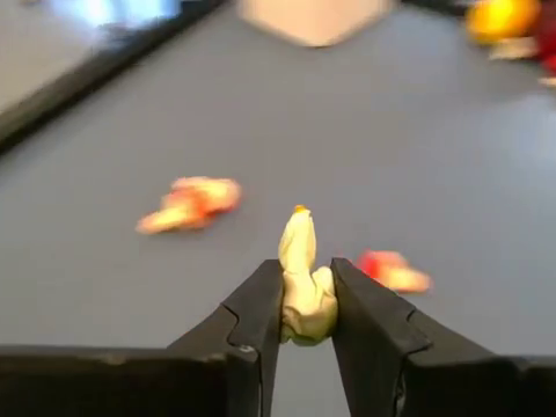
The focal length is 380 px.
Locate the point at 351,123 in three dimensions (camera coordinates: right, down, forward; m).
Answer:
(0.069, -0.080, 0.358)

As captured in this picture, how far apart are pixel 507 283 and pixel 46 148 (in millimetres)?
365

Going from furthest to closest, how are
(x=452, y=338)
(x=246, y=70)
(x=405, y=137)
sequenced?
1. (x=246, y=70)
2. (x=405, y=137)
3. (x=452, y=338)

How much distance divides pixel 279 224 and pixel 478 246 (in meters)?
0.148

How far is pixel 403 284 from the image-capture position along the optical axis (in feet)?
0.808

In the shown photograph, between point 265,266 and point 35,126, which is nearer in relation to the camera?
point 265,266

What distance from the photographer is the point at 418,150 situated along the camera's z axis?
0.343m

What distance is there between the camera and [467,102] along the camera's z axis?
1.307ft

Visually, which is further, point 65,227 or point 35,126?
point 35,126

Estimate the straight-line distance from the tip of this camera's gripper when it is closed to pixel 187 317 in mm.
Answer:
138

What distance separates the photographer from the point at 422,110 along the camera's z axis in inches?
14.98

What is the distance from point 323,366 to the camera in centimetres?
21.5

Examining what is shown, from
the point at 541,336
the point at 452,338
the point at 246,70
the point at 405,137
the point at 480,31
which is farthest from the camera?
the point at 480,31

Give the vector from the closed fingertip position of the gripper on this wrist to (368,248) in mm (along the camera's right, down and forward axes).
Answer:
(59, 8, 160)

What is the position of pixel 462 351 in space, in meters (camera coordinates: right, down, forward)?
(0.028, 0.022, 0.058)

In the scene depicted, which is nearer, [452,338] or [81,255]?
[452,338]

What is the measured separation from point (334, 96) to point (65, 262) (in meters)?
0.285

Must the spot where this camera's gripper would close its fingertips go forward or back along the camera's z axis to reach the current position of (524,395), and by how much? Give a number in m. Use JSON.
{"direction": "back", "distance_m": 0.074}

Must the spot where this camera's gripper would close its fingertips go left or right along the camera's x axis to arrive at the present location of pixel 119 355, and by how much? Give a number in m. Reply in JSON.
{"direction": "left", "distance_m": 0.021}

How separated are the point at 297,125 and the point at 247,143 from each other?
53 mm

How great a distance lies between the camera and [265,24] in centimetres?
44.7

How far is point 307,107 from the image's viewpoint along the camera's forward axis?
36.8 centimetres

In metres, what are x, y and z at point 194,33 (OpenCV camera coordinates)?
(-0.099, -0.206, 0.437)

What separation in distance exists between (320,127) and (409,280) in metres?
0.165

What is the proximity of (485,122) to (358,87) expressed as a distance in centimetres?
13.0

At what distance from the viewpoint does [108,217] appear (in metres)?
0.264

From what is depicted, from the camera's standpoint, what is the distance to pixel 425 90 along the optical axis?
404 millimetres
